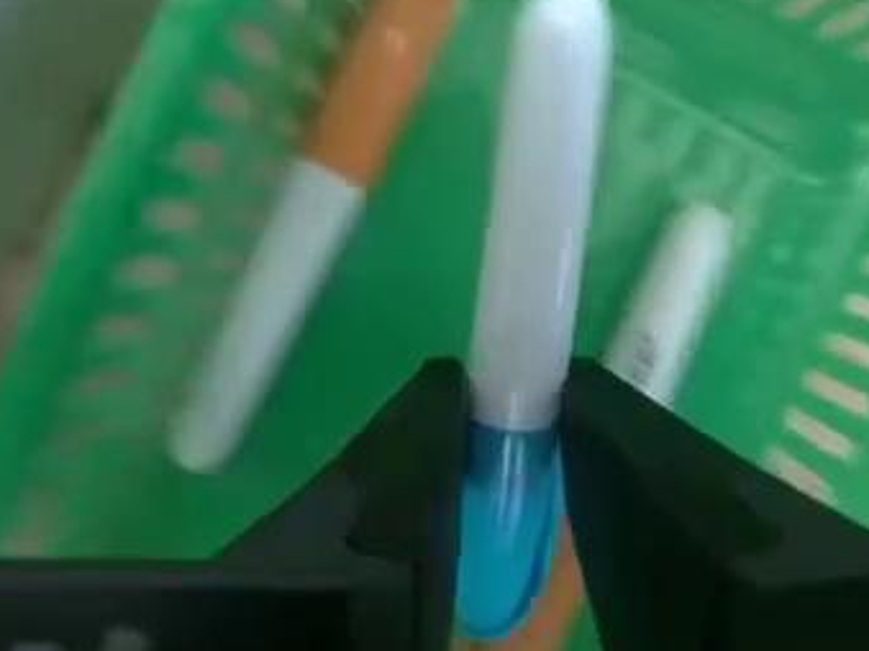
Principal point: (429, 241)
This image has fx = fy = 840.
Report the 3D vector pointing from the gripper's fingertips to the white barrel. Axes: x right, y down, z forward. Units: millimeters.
1, -30, -22
